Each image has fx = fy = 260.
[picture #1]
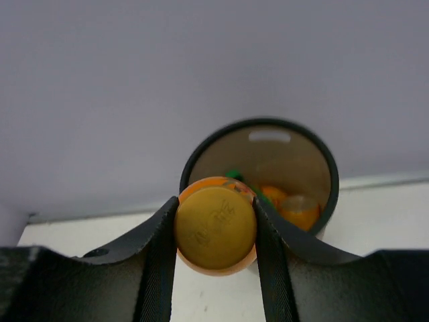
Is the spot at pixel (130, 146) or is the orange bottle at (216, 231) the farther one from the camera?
The spot at pixel (130, 146).

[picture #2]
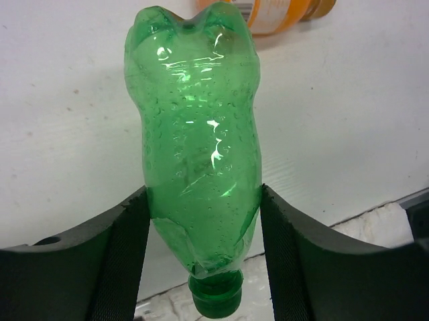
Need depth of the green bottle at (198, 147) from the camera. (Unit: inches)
4.3 inches.

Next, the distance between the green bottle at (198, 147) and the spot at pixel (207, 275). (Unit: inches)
2.5 inches.

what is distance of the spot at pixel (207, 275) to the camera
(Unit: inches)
5.0 inches.

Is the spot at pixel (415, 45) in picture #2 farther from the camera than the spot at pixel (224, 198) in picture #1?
Yes.

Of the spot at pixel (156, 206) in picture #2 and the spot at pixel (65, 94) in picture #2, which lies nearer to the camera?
The spot at pixel (156, 206) in picture #2.

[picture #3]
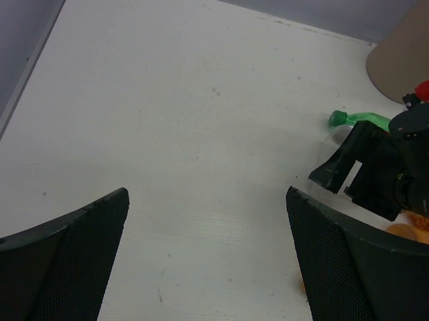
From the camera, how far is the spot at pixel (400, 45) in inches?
19.4 inches.

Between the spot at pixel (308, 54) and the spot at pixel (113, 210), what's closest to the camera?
The spot at pixel (113, 210).

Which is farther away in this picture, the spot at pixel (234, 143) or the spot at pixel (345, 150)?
The spot at pixel (234, 143).

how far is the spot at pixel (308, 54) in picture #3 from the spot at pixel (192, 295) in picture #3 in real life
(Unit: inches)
20.2 inches.

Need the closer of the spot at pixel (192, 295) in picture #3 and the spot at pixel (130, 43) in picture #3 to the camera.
The spot at pixel (192, 295) in picture #3.

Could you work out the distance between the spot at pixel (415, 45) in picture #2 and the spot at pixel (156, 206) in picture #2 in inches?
12.8 inches.

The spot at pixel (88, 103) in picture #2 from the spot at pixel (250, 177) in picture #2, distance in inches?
6.6 inches.

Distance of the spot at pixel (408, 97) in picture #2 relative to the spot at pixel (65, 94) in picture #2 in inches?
13.2 inches.

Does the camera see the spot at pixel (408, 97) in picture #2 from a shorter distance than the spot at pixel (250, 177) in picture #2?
No.

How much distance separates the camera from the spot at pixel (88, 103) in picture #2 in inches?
8.6 inches.

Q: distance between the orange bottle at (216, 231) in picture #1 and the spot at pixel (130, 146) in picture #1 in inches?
16.7 inches.

